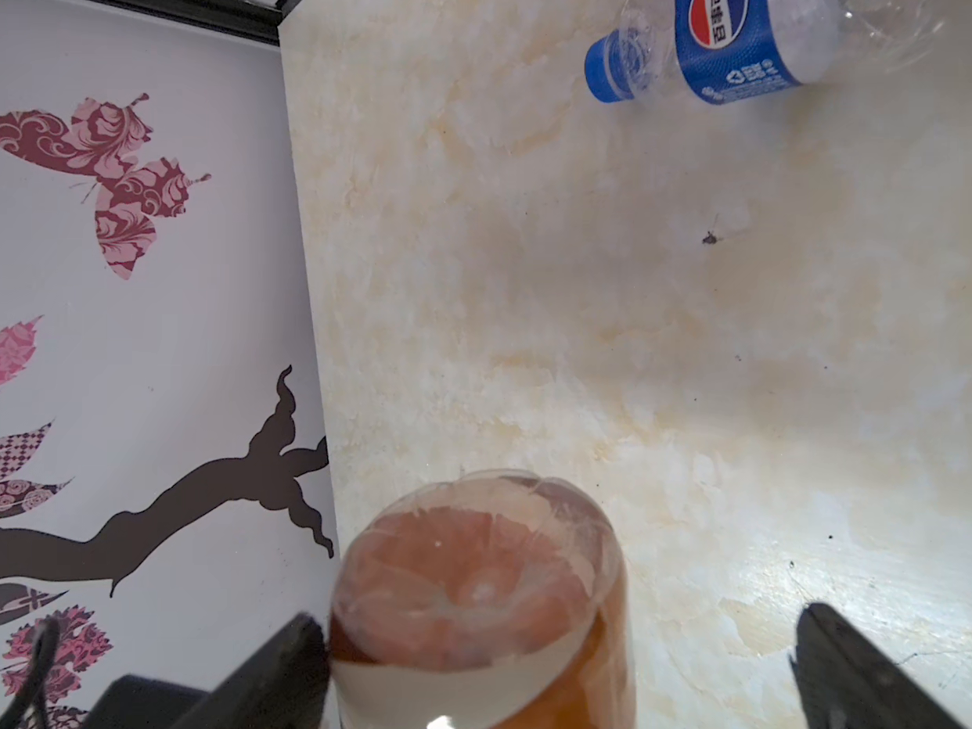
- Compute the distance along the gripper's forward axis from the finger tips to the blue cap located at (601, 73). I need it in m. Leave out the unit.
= 0.234
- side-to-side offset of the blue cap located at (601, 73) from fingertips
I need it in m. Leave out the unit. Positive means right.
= +0.024
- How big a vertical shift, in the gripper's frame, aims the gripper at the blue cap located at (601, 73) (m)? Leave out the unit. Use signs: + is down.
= -0.078
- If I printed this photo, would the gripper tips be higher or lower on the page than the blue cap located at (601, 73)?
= lower
